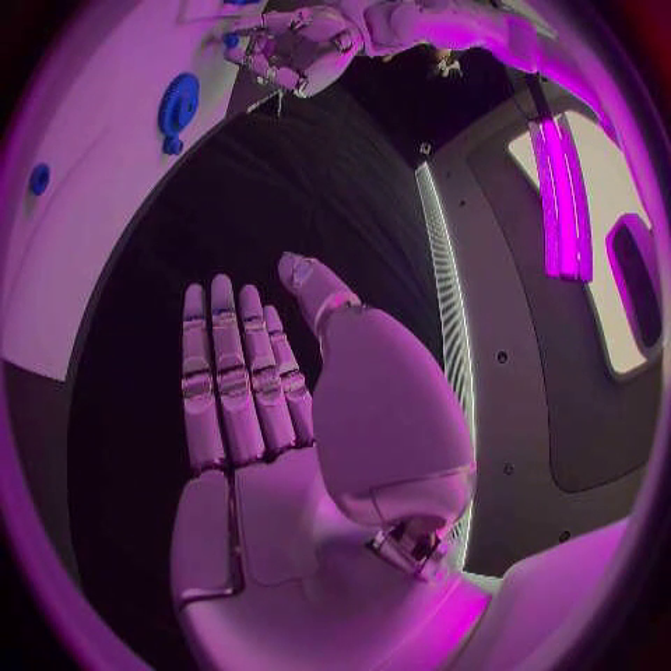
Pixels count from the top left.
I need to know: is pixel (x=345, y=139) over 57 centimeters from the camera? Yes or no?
Yes.
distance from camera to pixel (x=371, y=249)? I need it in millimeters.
1088 millimeters.
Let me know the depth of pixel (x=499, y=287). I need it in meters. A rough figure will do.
1.26 meters.
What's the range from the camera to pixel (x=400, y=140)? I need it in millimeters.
1912 millimeters.
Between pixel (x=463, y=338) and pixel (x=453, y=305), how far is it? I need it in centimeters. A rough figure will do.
28 centimeters.
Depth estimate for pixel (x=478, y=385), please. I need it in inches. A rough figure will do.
53 inches.
